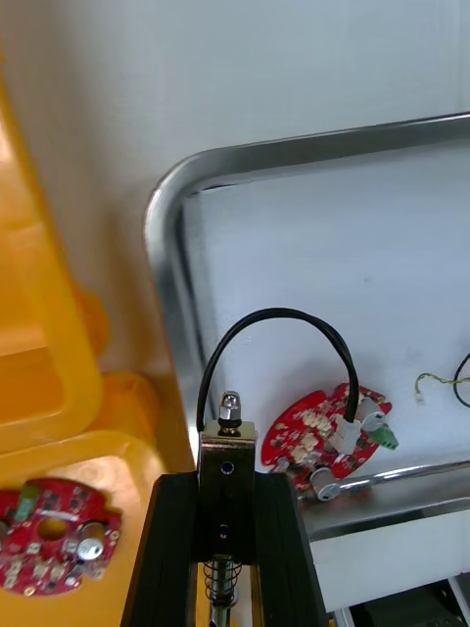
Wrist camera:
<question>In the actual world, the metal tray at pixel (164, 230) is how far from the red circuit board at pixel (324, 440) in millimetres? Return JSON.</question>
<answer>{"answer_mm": 173}</answer>
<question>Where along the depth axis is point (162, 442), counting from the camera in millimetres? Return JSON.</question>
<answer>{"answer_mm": 254}</answer>
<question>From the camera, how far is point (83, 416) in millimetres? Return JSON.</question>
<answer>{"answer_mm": 168}</answer>
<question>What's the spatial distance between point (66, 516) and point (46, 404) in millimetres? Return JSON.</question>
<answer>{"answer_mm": 135}</answer>
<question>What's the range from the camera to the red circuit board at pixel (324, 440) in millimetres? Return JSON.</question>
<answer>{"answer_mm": 256}</answer>
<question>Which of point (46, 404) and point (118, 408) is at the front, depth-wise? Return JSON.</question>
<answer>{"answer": "point (46, 404)"}</answer>
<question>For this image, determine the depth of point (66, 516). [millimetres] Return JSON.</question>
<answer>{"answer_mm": 258}</answer>
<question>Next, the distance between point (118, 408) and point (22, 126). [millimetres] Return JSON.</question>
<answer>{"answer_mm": 148}</answer>
